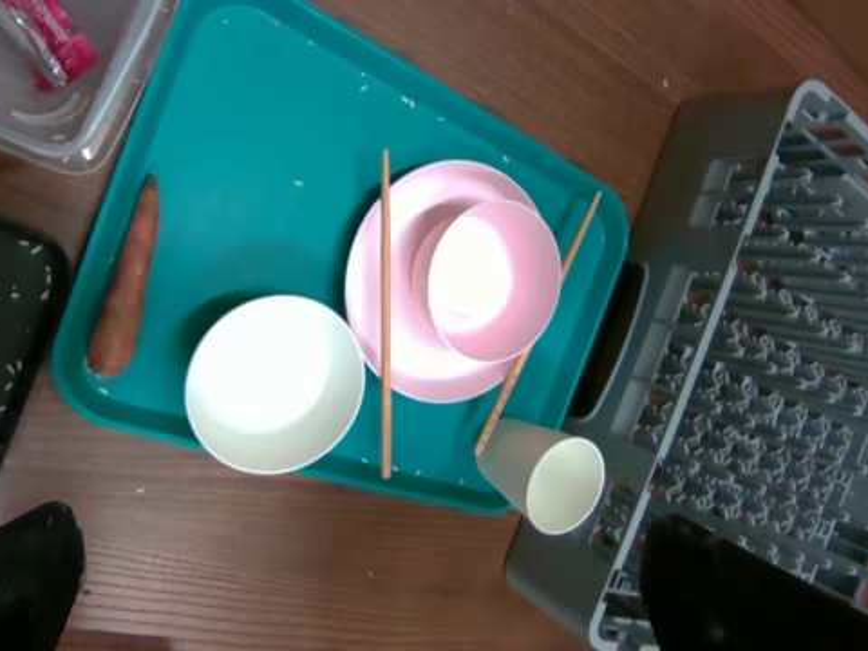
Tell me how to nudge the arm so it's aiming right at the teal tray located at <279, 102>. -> Translate 5.7 cm to the left and 3.5 cm up.
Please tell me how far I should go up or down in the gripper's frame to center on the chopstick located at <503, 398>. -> In the gripper frame, the vertical correction needed to align with the chopstick located at <503, 398> is 19.0 cm down.
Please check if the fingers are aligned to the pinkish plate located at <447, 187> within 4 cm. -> no
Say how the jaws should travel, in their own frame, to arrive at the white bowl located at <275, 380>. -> Using the gripper's own axes, the move from the fingertips to the white bowl located at <275, 380> is 6.1 cm to the left, 14.0 cm down and 27.9 cm forward.
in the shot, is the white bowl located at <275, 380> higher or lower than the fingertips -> The white bowl located at <275, 380> is higher in the shot.
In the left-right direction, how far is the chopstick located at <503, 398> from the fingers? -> About 11.3 cm to the right, I think.
